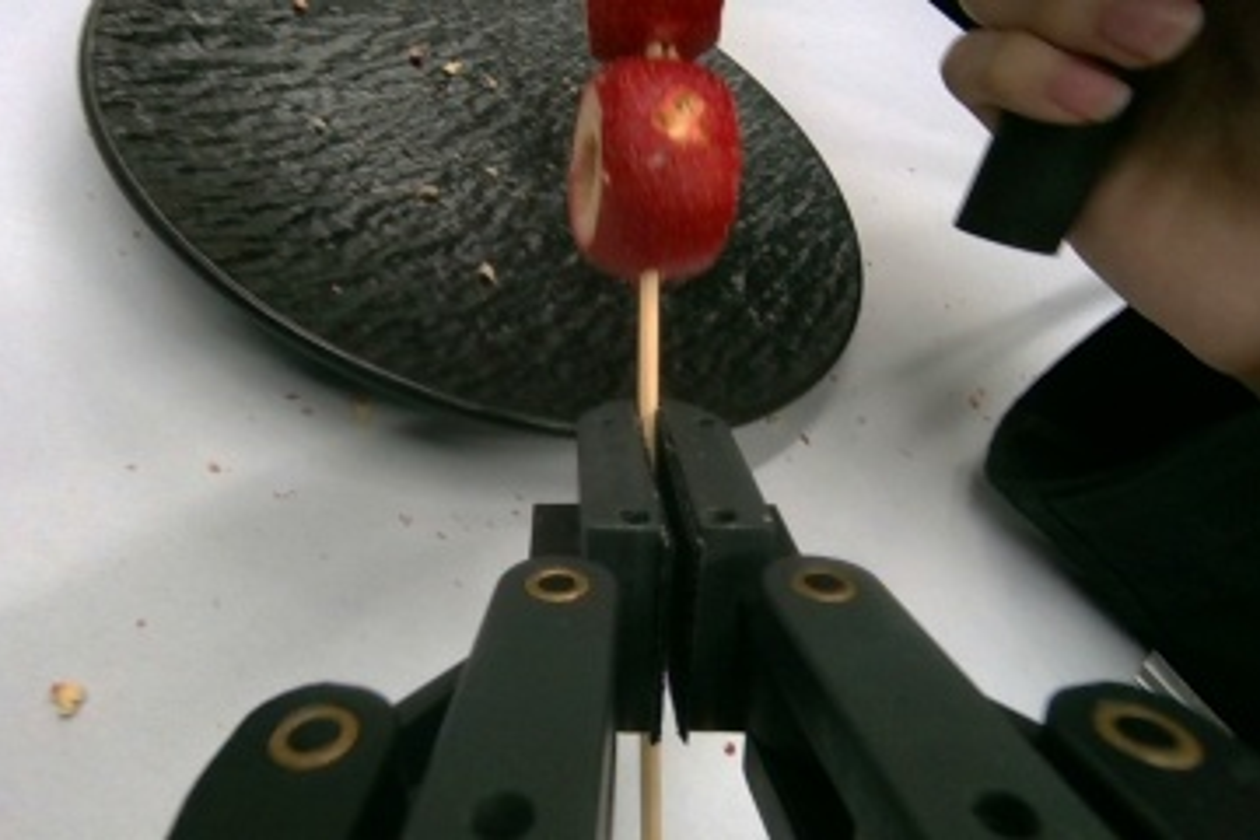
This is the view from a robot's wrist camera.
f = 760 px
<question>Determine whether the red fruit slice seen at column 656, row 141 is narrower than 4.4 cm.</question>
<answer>Yes.</answer>
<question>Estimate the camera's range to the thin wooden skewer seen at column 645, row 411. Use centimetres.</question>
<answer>The distance between the lens and the thin wooden skewer seen at column 645, row 411 is 10.8 cm.</answer>
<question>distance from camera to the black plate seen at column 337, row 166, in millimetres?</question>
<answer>The range from the camera to the black plate seen at column 337, row 166 is 185 mm.</answer>
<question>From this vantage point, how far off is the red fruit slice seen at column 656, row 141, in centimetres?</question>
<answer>The red fruit slice seen at column 656, row 141 has a depth from the camera of 9.4 cm.</answer>
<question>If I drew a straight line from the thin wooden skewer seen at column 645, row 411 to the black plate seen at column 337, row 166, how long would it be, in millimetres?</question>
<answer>Going straight from the thin wooden skewer seen at column 645, row 411 to the black plate seen at column 337, row 166 covers 119 mm.</answer>
